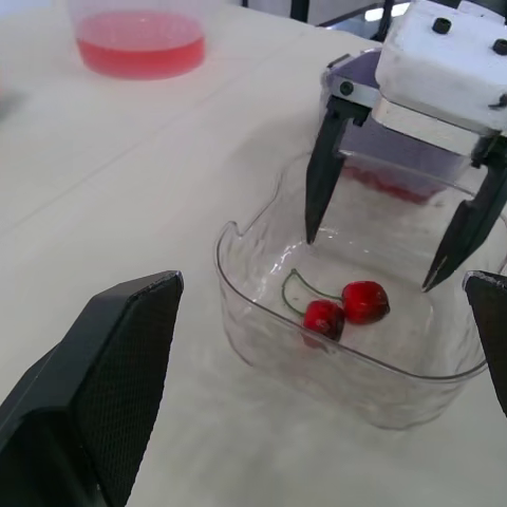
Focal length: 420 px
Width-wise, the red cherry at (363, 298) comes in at 3 centimeters.
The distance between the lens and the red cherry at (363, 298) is 27 centimeters.
